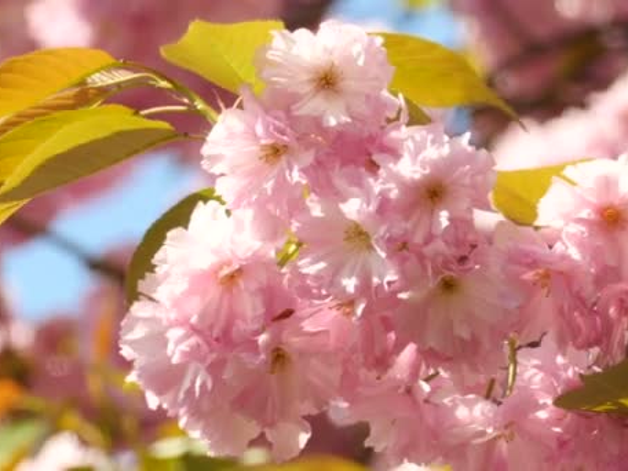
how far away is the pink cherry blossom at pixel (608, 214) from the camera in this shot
about 33.1 inches
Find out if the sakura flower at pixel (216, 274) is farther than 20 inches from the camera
yes
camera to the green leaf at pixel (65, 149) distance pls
about 33.8 inches
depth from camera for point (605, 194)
about 33.2 inches
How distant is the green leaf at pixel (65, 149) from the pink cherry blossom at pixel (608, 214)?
about 7.7 inches
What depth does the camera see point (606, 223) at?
about 33.0 inches
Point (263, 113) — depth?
about 33.1 inches
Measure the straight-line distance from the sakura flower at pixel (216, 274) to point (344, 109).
about 2.9 inches
